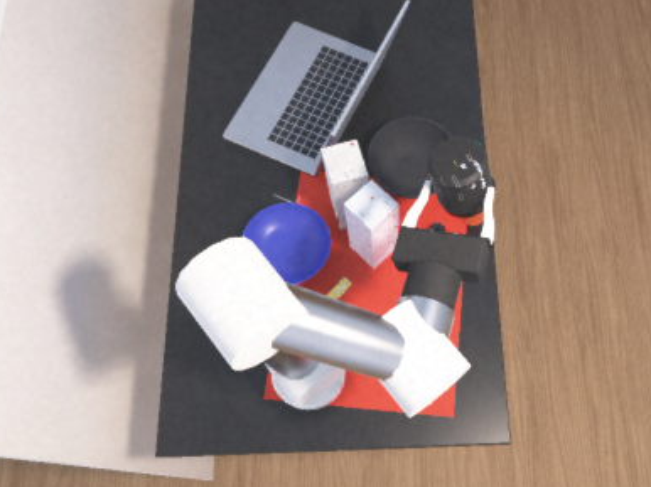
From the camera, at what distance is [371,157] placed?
130.8 centimetres

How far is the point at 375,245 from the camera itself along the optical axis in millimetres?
1165

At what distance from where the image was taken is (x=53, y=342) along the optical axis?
3.584 feet

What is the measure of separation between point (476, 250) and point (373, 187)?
32.9 centimetres

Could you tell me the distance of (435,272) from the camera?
2.673 ft

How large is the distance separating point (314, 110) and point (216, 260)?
2.506ft

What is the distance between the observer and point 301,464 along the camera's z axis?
6.395 ft

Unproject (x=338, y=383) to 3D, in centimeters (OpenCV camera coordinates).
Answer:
(2.5, 25.4, 115.5)

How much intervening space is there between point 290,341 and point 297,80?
851mm

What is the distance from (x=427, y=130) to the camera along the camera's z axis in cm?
132.8

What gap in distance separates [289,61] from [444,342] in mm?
888

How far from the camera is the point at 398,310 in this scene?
0.783 m

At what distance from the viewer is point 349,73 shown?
1.434 meters

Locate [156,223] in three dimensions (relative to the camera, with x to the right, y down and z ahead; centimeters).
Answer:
(-39.2, -4.5, 158.9)

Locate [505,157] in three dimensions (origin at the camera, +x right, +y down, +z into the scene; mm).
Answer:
(654, -314, 2282)

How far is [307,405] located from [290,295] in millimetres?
489

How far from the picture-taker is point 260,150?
1.381 m
